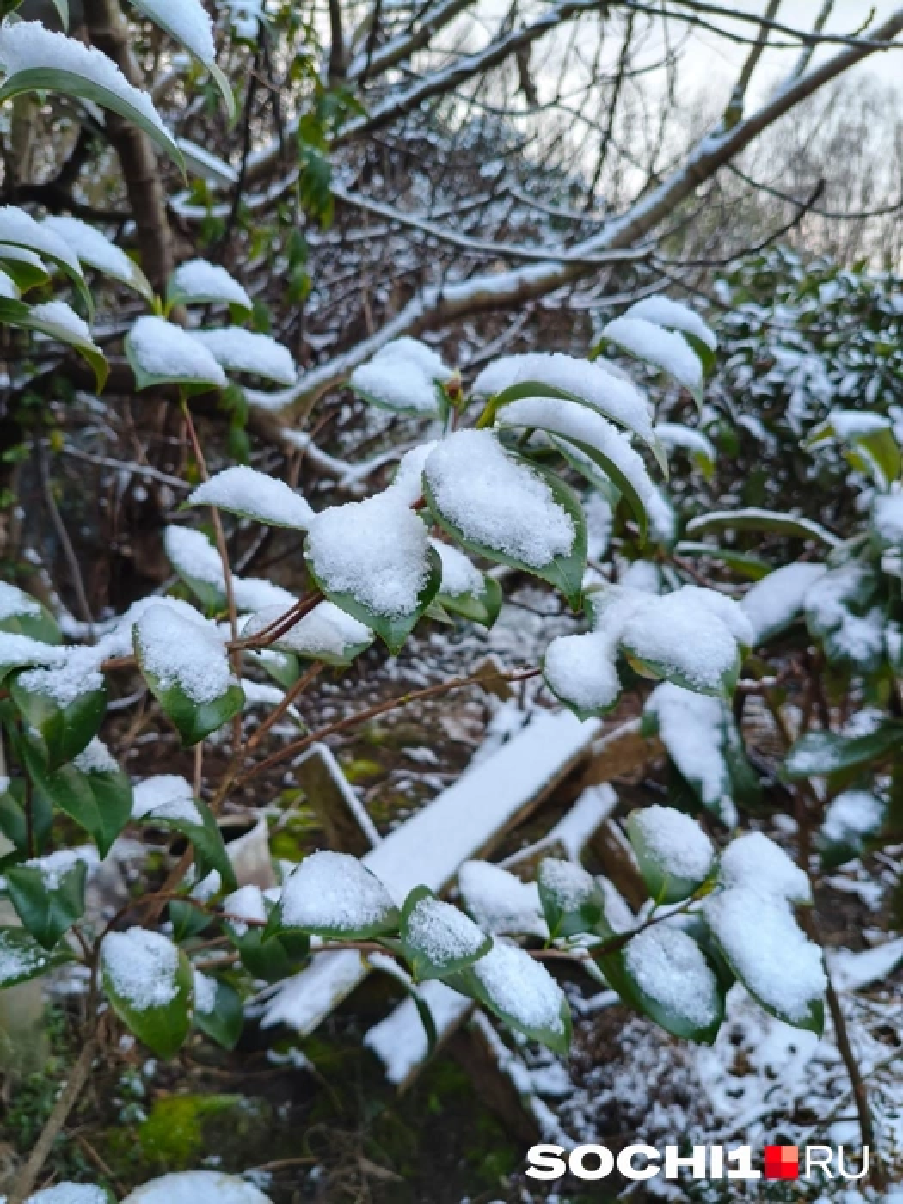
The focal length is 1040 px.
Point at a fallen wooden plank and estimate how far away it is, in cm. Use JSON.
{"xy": [444, 845], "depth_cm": 118.4}
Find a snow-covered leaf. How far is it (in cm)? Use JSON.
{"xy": [570, 389], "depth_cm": 46.9}
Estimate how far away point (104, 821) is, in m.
0.603
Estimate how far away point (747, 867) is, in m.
0.676
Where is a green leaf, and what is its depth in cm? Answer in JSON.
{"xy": [580, 401], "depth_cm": 46.3}
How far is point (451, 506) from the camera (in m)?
0.432
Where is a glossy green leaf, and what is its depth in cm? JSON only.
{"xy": [554, 568], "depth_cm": 44.3}
